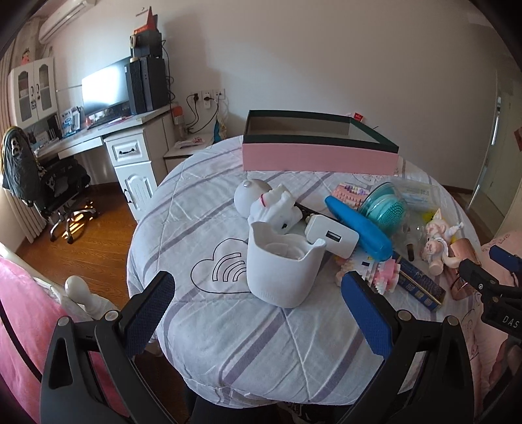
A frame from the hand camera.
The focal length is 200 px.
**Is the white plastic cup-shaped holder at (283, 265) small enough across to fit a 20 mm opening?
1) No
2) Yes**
1)

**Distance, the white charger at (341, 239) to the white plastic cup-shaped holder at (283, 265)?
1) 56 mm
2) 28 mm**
1)

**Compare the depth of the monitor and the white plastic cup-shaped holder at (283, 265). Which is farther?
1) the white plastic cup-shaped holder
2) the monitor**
2)

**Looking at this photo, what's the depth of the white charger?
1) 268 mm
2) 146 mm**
2)

